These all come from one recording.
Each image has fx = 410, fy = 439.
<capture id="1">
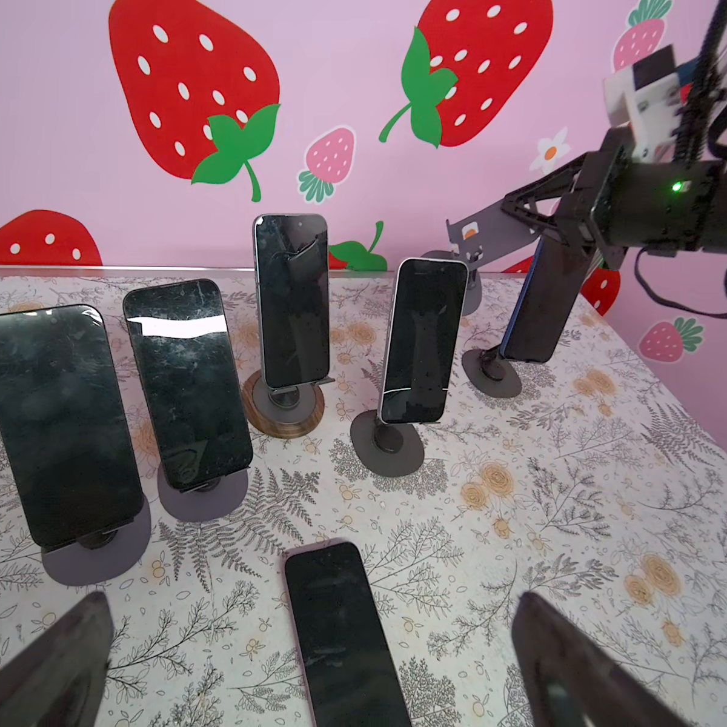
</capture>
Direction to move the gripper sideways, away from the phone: right.
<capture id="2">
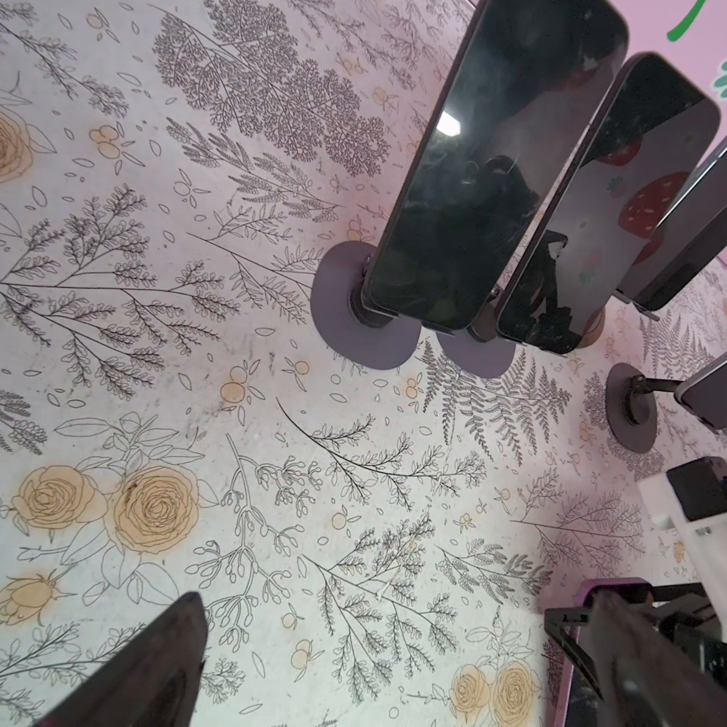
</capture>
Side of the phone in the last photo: right.
